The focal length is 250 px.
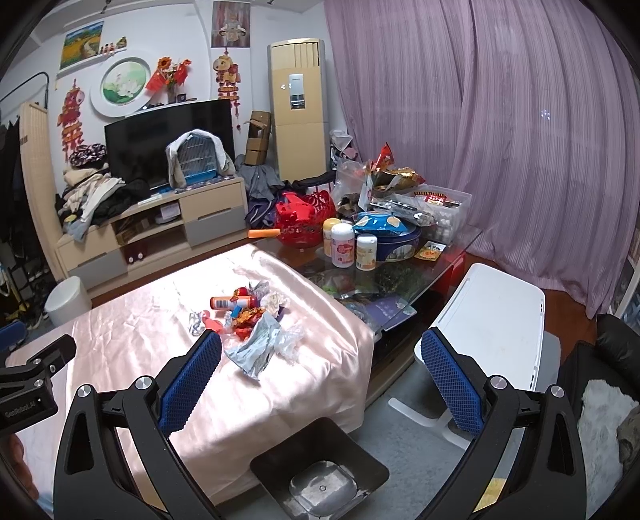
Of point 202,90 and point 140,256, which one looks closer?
point 140,256

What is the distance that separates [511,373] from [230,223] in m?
1.792

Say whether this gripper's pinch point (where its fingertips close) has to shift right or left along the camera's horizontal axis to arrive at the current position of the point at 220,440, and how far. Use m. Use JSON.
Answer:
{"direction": "left", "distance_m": 0.137}

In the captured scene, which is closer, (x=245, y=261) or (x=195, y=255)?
(x=245, y=261)

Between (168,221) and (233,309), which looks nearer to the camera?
(233,309)

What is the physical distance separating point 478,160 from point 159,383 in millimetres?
1740

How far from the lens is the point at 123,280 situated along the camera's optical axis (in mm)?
1300

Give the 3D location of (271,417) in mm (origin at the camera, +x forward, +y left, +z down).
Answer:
(303, 69, 225)

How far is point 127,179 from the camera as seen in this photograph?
135.9cm

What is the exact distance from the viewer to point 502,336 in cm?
51.4

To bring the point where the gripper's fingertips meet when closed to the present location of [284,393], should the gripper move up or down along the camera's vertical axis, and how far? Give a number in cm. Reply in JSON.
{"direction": "down", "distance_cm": 15.6}

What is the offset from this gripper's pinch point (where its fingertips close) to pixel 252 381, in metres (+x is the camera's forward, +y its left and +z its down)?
(0.214, 0.105, 0.148)

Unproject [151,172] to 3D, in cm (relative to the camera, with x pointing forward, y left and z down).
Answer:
(148.1, 129.7, -70.3)

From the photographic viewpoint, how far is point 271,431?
319mm

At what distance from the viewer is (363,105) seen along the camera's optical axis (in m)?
1.746

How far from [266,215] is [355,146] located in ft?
3.485

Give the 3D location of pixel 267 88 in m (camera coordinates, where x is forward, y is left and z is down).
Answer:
(1.905, 0.502, -1.688)

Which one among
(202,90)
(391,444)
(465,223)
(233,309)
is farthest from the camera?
(202,90)

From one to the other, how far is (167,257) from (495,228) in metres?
2.242

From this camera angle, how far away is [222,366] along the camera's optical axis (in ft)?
1.206

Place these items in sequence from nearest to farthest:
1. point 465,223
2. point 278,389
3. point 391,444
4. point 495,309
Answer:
1. point 278,389
2. point 391,444
3. point 495,309
4. point 465,223

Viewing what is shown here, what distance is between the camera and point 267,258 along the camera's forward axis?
2.156ft

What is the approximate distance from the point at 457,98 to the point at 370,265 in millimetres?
1473

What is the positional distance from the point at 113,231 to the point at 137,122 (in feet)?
2.935

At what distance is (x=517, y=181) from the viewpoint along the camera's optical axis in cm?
107.3

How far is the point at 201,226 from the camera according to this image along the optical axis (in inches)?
62.06

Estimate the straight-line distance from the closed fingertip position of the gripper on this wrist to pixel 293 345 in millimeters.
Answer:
296
